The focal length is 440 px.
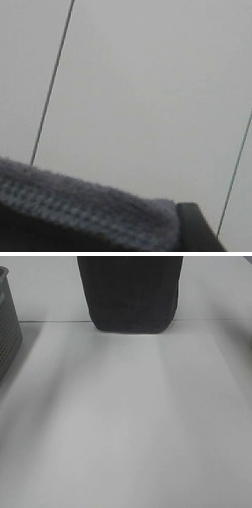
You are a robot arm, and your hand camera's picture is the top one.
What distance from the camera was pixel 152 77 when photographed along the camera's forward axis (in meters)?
0.54

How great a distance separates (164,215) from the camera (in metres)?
0.11

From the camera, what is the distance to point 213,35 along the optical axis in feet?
1.72

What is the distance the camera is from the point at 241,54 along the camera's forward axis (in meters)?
0.52

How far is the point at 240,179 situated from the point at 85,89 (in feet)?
0.73

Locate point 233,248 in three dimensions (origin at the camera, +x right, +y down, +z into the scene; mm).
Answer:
(134, 155, 542)

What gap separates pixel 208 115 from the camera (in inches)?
21.11

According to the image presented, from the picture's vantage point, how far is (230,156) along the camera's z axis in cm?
53.7

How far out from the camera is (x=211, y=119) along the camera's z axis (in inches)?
21.11

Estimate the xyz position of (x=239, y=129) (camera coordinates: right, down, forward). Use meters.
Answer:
(0.140, 0.004, 0.533)

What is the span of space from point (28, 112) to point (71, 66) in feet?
0.25

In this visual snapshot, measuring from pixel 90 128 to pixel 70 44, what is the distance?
0.344 feet

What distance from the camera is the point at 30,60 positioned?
54.6 cm

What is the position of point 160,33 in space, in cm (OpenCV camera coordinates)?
(4.2, -11.3, 53.2)

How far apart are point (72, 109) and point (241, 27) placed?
0.759 feet

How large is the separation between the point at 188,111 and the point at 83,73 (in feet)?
0.45

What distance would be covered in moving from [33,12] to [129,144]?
0.644 feet

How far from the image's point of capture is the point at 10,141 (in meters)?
0.56
